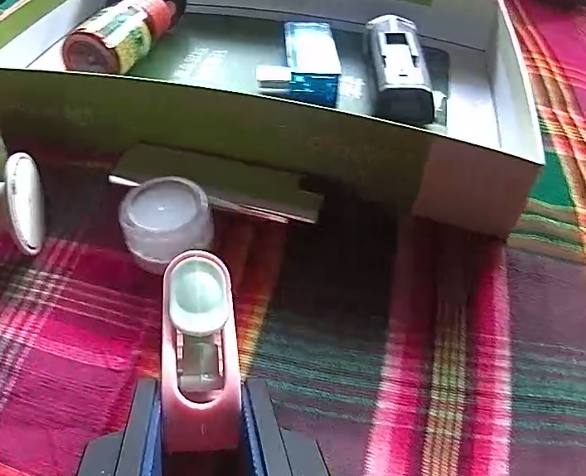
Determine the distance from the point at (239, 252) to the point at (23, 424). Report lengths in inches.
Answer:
Roughly 3.3 in
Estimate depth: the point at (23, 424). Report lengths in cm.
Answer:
Roughly 11.7 cm
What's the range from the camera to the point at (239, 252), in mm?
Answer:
Roughly 162 mm
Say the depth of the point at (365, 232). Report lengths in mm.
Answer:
Roughly 170 mm
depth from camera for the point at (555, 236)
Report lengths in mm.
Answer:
Roughly 175 mm
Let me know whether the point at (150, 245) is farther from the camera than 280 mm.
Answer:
No
